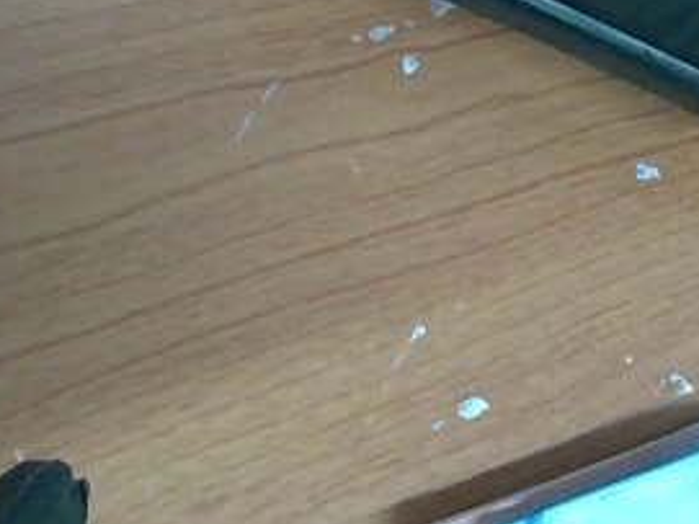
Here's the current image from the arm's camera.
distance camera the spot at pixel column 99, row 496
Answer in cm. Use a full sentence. Measured from the camera, the spot at pixel column 99, row 496 is 17.8 cm away.
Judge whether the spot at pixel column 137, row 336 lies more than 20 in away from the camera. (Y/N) N.
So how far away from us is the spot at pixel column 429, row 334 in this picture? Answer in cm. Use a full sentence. The range from the camera to the spot at pixel column 429, row 334 is 20.1 cm.
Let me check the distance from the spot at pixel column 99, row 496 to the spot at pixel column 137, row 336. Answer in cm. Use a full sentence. Going straight from the spot at pixel column 99, row 496 to the spot at pixel column 137, row 336 covers 2.8 cm.
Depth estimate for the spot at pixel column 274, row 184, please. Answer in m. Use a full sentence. From the viewpoint of this photo, the spot at pixel column 274, row 184 is 0.196 m away.
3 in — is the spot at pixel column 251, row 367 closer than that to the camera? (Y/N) N.
